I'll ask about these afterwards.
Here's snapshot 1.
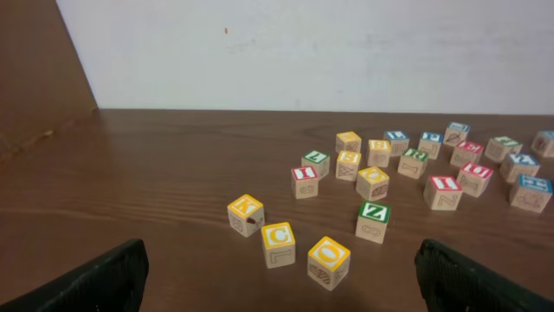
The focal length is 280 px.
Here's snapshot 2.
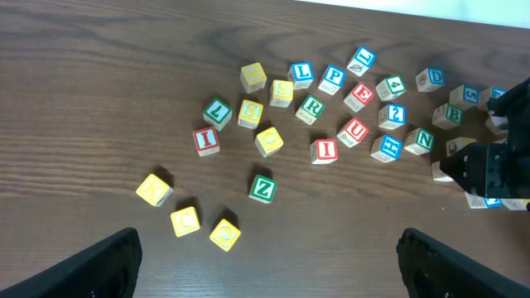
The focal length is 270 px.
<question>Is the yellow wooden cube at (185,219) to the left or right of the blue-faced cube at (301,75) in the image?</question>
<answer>Left</answer>
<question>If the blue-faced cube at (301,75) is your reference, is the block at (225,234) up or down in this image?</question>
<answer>Down</answer>
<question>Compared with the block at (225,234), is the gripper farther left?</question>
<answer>No</answer>
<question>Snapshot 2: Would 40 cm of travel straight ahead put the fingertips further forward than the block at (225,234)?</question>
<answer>Yes</answer>
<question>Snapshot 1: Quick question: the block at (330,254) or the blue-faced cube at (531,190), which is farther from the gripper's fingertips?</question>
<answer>The blue-faced cube</answer>
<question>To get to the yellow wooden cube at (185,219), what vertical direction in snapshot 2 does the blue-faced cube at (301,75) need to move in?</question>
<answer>Down</answer>
